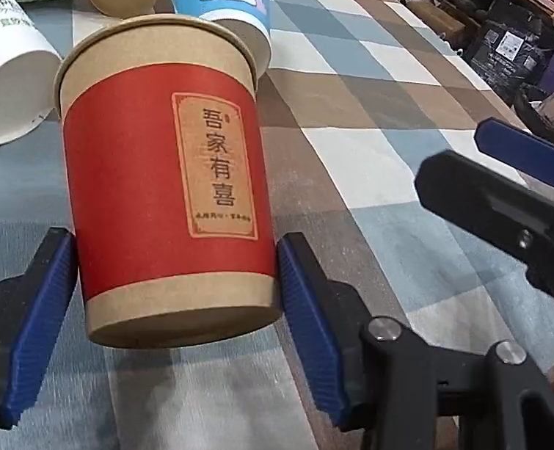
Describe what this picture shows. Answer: A gripper with black and blue fingers holds a red and brown paper cup over a checked cloth, with other cups behind it and some dark clutter in the top right corner.
Need to know the nearer one: the spot at 211,29 or the spot at 504,334. Reply in plain English. Answer: Going with the spot at 211,29.
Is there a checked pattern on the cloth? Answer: Yes, the cloth has a checked pattern.
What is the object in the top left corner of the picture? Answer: It is a white paper cup, only partly in view.
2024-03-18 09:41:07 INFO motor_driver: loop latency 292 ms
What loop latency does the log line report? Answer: 292 ms
